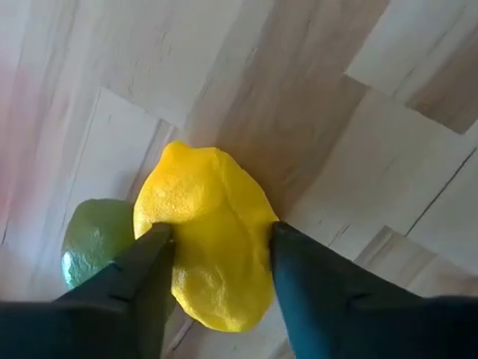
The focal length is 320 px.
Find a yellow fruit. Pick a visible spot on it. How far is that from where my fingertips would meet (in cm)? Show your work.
Where the fingertips would meet: at (224, 238), depth ≈ 11.0 cm
Yellow fruit: at (208, 234), depth ≈ 9.4 cm
Forward = object depth − fingertip depth = 9.4 − 11.0 = -1.6 cm
Right of the fingertips ≈ -0.6 cm
Down from the fingertips ≈ -0.4 cm
Total distance = √(forward² + right² + down²) = √((-1.6)² + (-0.6)² + (-0.4)²) = 1.8 cm
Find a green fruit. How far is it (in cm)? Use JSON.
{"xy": [94, 239], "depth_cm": 11.1}
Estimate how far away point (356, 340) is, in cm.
5.7
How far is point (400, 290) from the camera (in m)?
0.062
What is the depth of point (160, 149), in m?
0.132
